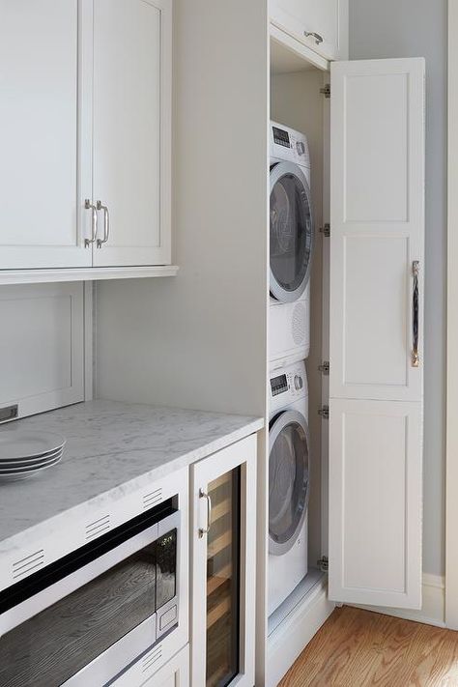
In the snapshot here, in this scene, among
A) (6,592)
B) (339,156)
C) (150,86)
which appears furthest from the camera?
(339,156)

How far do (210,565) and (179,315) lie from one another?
0.78 m

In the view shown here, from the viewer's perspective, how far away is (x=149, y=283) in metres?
2.52

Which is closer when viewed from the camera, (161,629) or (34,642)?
(34,642)

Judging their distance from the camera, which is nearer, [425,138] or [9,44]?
[9,44]

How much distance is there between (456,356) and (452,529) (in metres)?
0.65

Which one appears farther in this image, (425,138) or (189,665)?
(425,138)

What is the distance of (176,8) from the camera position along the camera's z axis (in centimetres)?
242

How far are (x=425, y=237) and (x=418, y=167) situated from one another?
0.31 meters

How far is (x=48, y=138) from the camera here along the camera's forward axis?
190 centimetres

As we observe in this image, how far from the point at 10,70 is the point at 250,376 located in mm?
1098

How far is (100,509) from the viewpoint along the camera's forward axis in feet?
5.24

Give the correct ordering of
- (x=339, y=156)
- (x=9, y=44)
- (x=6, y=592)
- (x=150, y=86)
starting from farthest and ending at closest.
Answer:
(x=339, y=156)
(x=150, y=86)
(x=9, y=44)
(x=6, y=592)

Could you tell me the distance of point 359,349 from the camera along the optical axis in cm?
285

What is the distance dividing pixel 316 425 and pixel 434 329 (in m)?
0.57

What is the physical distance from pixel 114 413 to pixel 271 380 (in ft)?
1.82

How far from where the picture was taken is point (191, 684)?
2016 millimetres

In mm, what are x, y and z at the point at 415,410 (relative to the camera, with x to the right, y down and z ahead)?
(665, 238, 2822)

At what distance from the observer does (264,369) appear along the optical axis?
2373 mm

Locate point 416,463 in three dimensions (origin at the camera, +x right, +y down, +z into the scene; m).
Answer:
(0.67, 0.43, 2.83)

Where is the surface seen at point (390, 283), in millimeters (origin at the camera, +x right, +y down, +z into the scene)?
(577, -214, 2816)

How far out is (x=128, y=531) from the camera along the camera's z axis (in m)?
1.72

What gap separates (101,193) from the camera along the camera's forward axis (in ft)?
6.92
